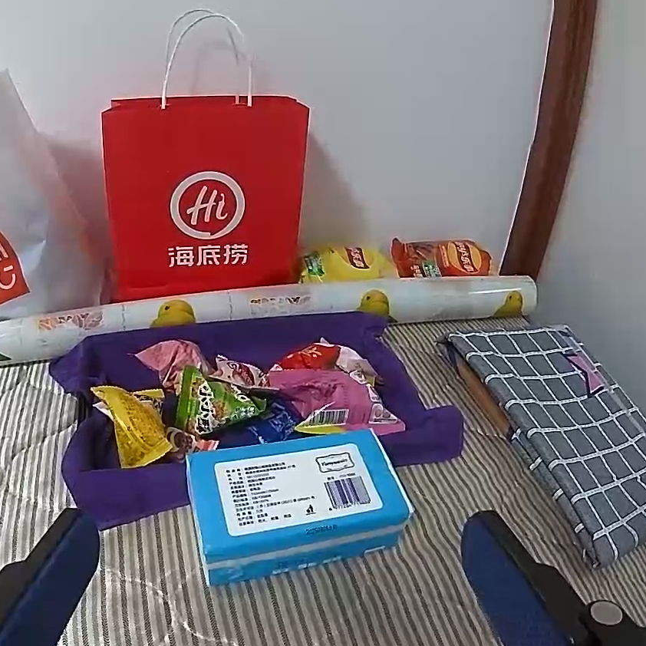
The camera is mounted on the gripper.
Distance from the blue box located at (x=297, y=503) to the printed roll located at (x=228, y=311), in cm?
Around 28 cm, point to point.
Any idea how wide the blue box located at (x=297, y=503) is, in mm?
The blue box located at (x=297, y=503): about 100 mm.
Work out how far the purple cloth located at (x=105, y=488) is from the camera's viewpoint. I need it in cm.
Roughly 35 cm.
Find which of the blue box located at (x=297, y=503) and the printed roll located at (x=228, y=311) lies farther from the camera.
That's the printed roll.
